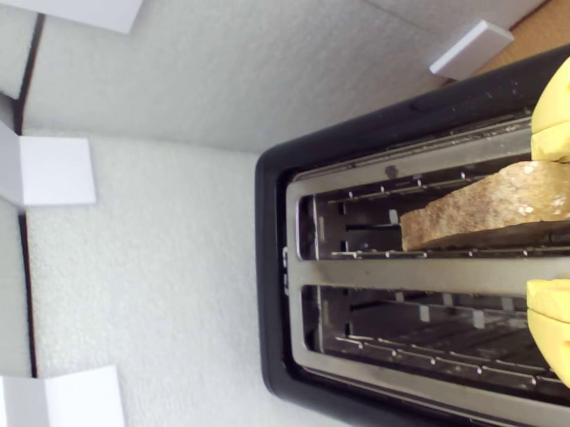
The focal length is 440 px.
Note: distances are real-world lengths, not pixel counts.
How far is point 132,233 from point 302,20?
26.0 cm

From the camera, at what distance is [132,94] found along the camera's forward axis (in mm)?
450

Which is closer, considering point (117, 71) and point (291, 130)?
point (117, 71)

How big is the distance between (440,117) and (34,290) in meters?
0.342

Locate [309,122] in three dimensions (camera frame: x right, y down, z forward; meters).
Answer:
(0.030, -0.113, 0.549)

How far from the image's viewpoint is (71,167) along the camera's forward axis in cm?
45.1

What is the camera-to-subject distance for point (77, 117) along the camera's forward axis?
463mm

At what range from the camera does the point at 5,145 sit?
415mm

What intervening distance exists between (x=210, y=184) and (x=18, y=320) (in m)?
0.245

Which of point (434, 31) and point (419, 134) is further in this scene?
point (434, 31)

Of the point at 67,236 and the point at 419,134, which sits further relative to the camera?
the point at 67,236

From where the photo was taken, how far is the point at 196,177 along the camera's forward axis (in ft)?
1.716

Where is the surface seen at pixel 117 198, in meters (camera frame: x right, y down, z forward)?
(-0.170, -0.015, 0.459)

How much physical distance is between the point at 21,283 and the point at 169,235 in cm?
14.0

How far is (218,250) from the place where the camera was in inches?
19.19

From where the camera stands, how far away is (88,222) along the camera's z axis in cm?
43.0

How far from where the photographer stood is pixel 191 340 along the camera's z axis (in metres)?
0.420
